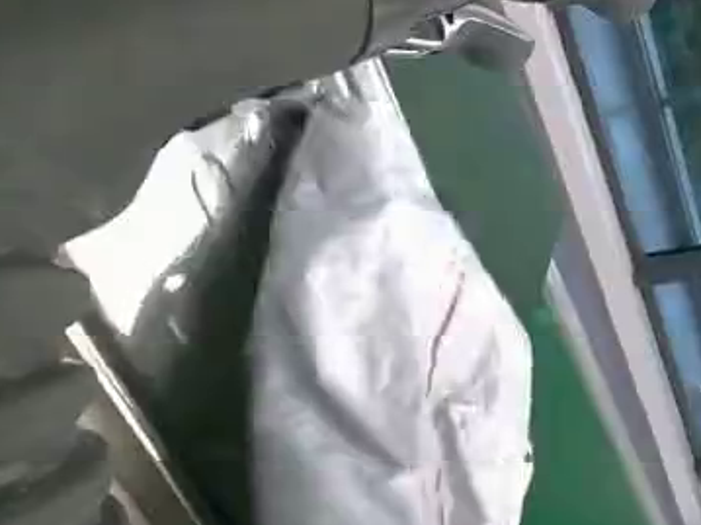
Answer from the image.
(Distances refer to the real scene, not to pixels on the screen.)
straight-line distance the point at 123,445 to the point at 266,217 ... 11.4 centimeters.
the point at 266,217 range from camera ... 35.1 centimeters.
the point at 106,270 camera distance ... 27.9 centimeters.
spatial distance the point at 106,270 to the point at 110,354 ... 2.6 centimeters.
the point at 123,445 depth from viewpoint ... 27.0 centimeters.
the point at 110,354 depth ... 27.3 centimeters.
